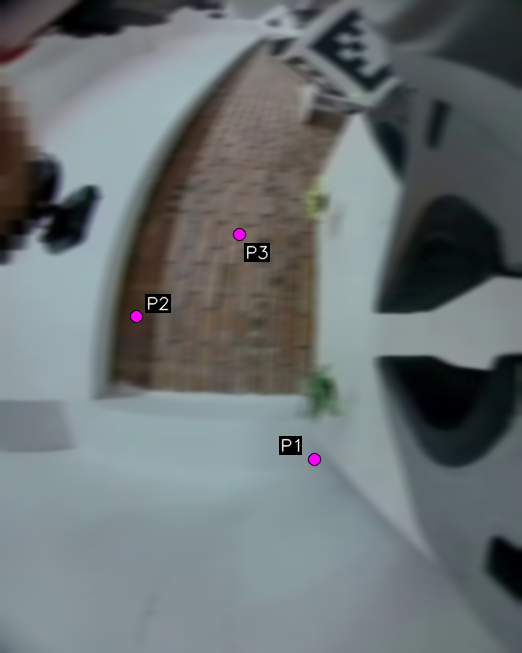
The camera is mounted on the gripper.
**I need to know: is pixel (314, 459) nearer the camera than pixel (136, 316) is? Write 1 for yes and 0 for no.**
1

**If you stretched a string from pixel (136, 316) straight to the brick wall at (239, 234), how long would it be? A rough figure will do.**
~20 inches.

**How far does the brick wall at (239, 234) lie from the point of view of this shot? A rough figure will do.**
~29 inches.

